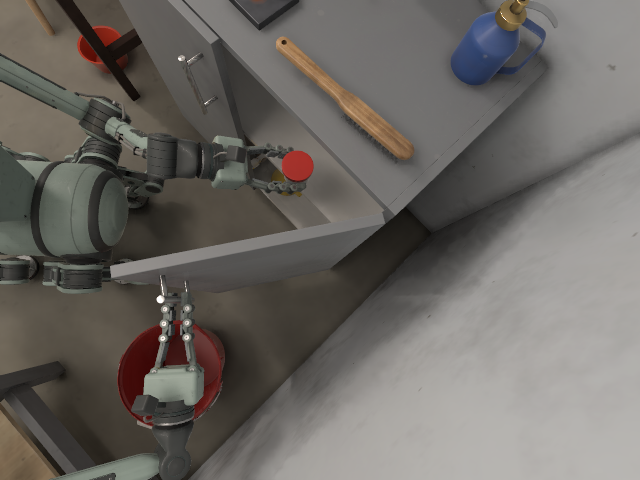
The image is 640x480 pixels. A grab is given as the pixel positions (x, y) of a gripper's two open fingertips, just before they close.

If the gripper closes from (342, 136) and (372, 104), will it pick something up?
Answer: Yes

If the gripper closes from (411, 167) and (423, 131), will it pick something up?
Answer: No

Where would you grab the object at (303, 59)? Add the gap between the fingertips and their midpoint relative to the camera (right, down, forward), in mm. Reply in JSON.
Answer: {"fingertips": [[334, 130], [341, 83]], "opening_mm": 84, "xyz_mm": [28, -209, 528]}

